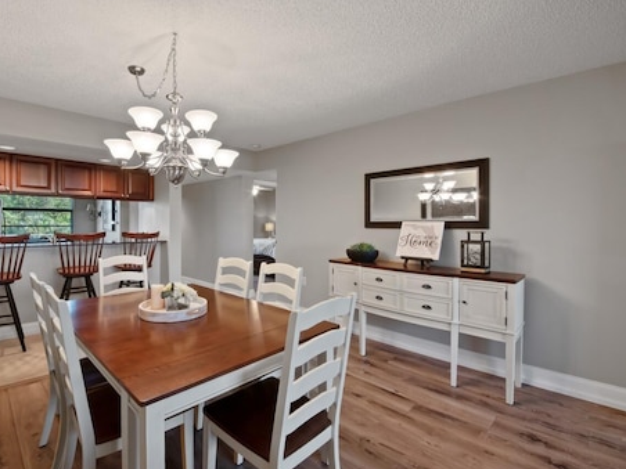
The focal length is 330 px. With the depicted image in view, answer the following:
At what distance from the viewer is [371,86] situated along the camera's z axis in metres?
2.67

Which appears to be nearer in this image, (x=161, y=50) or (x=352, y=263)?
(x=161, y=50)

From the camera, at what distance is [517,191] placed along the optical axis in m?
2.87

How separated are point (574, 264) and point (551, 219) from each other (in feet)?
1.15

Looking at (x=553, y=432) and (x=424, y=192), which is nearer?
(x=553, y=432)

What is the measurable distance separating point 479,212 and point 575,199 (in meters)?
0.59

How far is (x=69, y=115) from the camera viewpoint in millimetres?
2796

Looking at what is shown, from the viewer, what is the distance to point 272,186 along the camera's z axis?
282 inches

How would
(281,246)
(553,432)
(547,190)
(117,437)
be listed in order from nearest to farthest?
(117,437)
(553,432)
(547,190)
(281,246)

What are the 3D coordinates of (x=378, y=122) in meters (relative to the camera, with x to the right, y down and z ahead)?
(0.64, -1.17, 3.56)

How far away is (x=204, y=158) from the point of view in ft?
6.22

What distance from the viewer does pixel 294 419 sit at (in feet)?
3.91

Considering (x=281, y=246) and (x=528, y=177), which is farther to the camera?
(x=281, y=246)

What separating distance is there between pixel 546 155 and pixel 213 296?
2661mm

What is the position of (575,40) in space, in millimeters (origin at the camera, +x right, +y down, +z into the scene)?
(1500, -1140, 2172)

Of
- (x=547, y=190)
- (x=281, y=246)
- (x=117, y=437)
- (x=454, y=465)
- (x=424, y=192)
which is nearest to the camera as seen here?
(x=117, y=437)

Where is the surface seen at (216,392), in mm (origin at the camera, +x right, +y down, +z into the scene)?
(-356, 567, 1157)

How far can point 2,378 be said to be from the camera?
2.23 meters

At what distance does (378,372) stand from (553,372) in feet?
4.03

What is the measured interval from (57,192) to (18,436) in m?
2.83

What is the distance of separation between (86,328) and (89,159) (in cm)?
300

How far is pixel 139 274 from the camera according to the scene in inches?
94.2

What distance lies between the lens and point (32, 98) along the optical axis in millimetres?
2460
